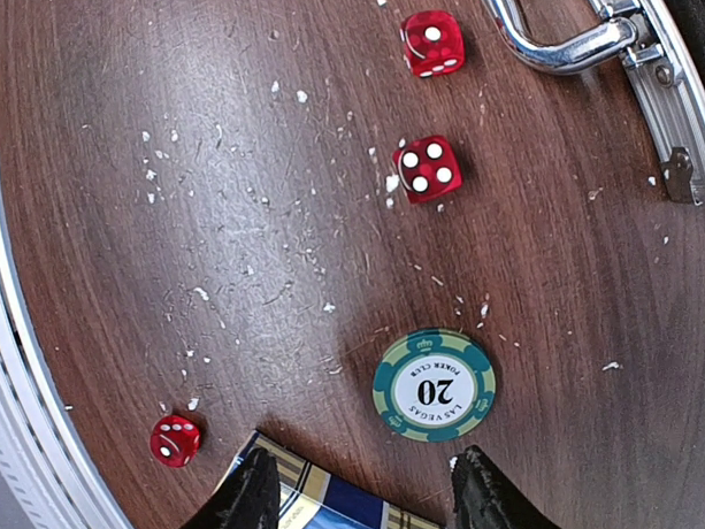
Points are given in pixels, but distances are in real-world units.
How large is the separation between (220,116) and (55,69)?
0.099 meters

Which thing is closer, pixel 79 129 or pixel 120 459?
pixel 79 129

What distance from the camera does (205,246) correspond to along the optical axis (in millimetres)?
128

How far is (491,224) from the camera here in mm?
115

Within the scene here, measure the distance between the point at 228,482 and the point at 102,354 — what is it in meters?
0.108

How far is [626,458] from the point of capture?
0.395 ft

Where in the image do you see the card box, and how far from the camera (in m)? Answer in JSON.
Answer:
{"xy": [330, 507], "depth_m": 0.120}

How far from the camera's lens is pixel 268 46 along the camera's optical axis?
4.50 inches

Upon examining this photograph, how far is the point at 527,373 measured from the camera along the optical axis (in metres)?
0.121

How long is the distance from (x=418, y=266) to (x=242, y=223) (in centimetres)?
5.9

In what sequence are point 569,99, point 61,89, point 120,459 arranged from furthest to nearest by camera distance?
point 120,459 > point 61,89 > point 569,99

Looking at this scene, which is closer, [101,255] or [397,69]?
[397,69]

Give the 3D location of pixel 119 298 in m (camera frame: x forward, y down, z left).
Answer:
(0.138, 0.014, 0.094)

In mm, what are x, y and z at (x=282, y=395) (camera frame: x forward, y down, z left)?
(134, 47, 25)

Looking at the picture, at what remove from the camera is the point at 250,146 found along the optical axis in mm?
121

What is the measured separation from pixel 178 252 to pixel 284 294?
42 millimetres

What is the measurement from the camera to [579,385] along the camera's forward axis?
0.119 metres

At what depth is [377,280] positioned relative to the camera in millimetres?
122
